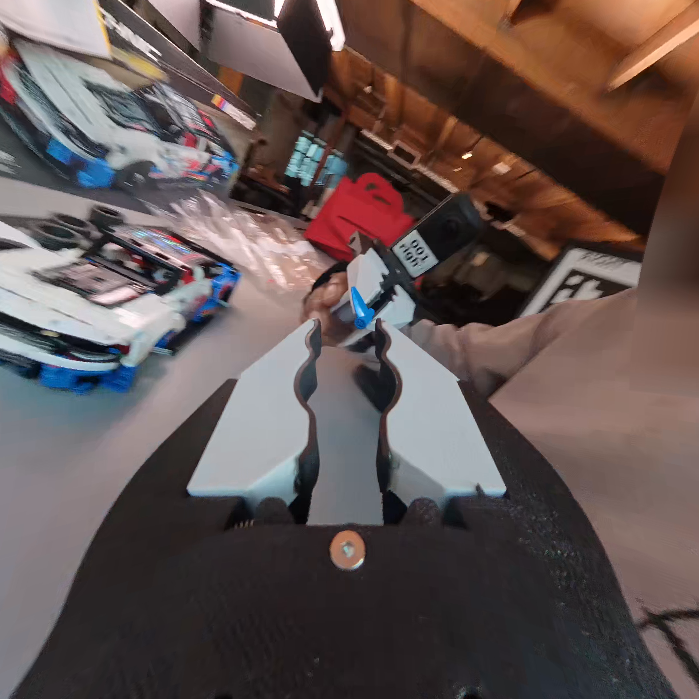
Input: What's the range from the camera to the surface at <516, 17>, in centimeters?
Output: Somewhere near 289.5cm.
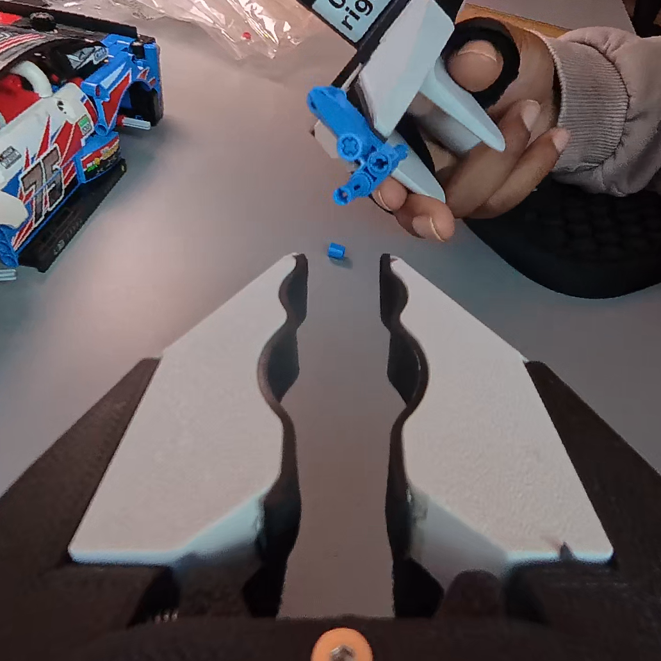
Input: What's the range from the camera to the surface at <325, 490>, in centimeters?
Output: Somewhere near 18.9cm.
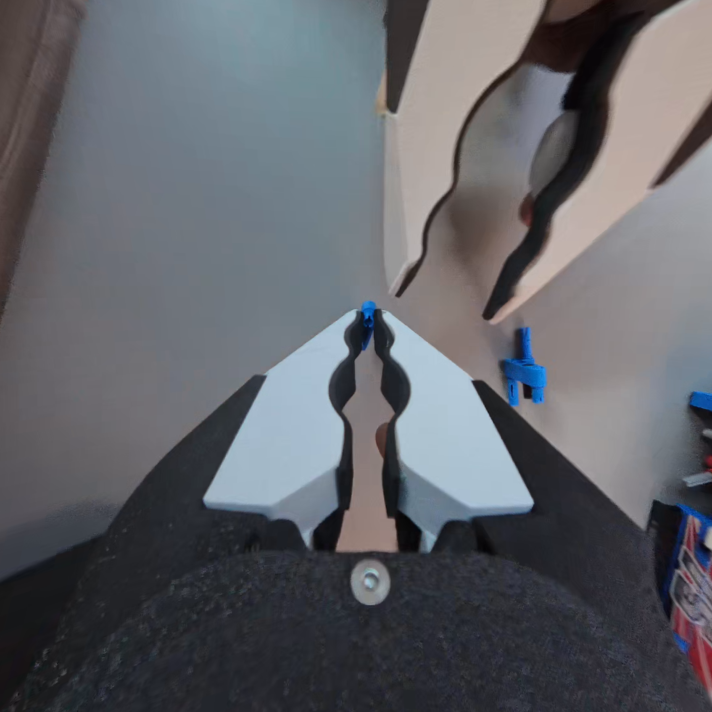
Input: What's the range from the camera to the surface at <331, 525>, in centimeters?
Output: Somewhere near 18.6cm.
